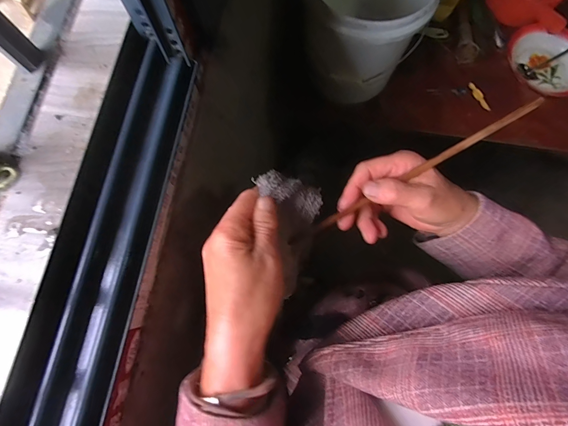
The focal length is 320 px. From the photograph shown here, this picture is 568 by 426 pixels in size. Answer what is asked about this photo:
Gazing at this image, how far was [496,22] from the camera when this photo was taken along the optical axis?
2.819 feet

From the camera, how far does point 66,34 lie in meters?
0.351

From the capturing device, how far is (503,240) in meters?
0.315

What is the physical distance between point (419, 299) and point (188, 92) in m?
0.288

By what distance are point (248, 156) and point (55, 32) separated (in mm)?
347

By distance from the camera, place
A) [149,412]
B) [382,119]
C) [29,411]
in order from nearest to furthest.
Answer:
[29,411] → [149,412] → [382,119]

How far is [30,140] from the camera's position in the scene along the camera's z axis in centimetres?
32.2

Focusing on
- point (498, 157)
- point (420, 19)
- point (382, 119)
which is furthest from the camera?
point (498, 157)

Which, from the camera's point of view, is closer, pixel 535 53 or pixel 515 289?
pixel 515 289

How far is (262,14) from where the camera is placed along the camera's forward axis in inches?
27.50

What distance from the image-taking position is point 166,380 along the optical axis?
368 millimetres

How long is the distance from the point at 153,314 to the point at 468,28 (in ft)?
3.332

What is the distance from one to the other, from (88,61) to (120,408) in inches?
13.31

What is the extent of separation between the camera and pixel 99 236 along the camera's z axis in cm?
28.5

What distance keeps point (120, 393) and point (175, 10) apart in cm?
32.2

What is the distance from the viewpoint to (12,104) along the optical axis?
33.2 centimetres

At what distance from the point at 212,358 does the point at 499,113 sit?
35.56 inches

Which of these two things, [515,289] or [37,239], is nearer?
[515,289]

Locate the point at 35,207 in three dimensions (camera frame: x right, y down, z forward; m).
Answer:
(-0.231, -0.006, 0.305)

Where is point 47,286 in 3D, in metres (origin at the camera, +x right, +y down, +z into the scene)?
(-0.188, 0.058, 0.260)

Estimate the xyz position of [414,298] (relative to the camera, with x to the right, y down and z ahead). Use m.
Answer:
(0.110, 0.073, 0.276)

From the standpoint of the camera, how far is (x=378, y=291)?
1.448 ft

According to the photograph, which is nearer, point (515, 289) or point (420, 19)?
point (515, 289)
